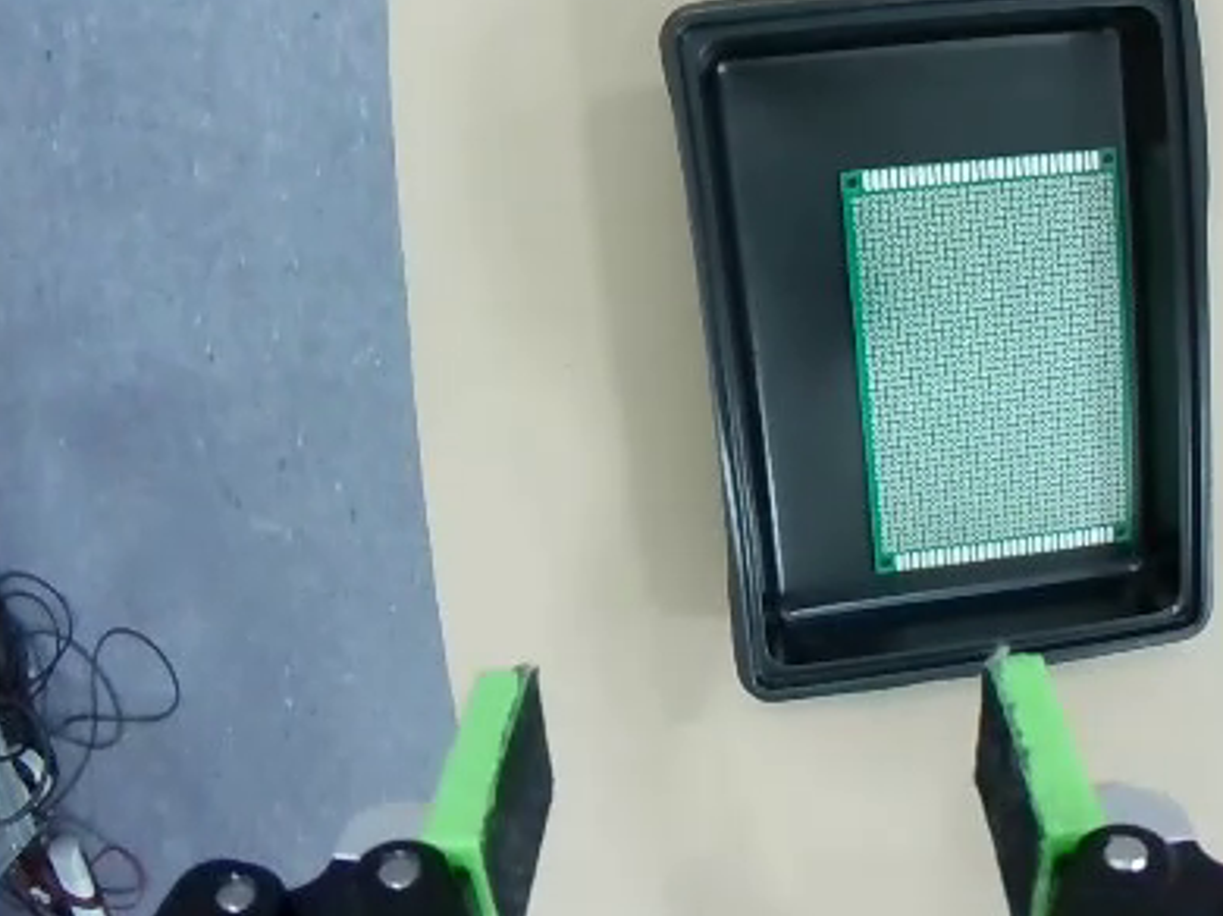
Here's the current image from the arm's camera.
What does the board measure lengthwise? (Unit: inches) 4.7 inches
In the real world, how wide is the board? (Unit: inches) 3.2 inches
